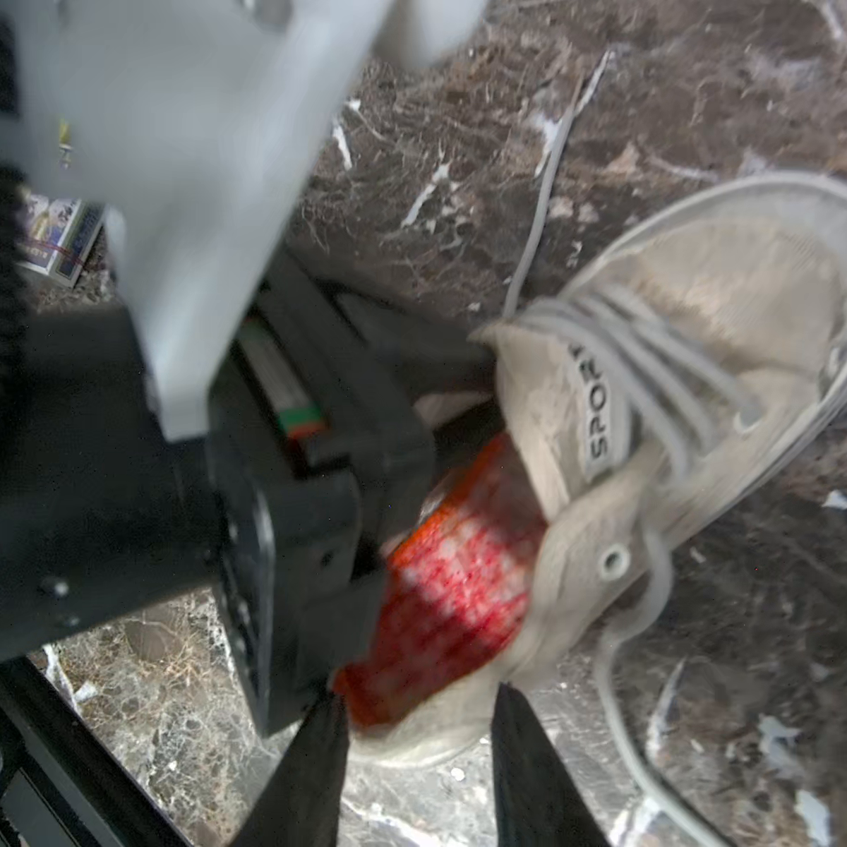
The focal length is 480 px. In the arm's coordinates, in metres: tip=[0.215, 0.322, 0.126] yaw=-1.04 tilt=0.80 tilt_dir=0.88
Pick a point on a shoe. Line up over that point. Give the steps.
Shoe: pixel (691, 360)
Spot straight below the gripper: (506, 640)
Gap right in the image ≈ 0.066 m
Gap up in the image ≈ 0.079 m
Image right, in the arm's axes = (cos(yaw), sin(yaw)) = (cos(-1.04), sin(-1.04)) = (0.506, -0.862)
Image up, in the arm's axes = (-sin(yaw), cos(yaw)) = (0.862, 0.506)
Move = gap right × image right + gap up × image up = 0.066 × (0.506, -0.862) + 0.079 × (0.862, 0.506) = (0.101, -0.017) m
New position = tip + move = (0.215, 0.322) + (0.101, -0.017) = (0.316, 0.305) m
Distance to move = √(0.101² + (-0.017)²) = 0.102 m
Lined up already (within 0.02 m)? 0.102 ≥ 0.02, so no
